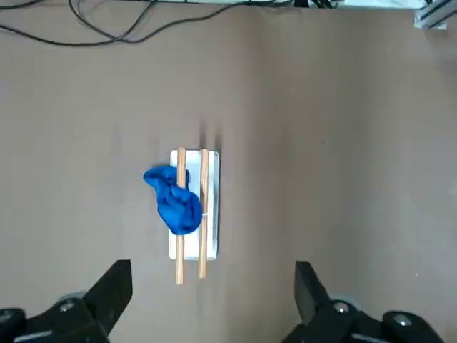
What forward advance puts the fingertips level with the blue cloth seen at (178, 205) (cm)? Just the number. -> 30.2
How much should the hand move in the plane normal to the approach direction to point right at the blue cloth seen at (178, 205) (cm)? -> left 8.2 / down 3.8
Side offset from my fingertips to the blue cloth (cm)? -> left 8.2
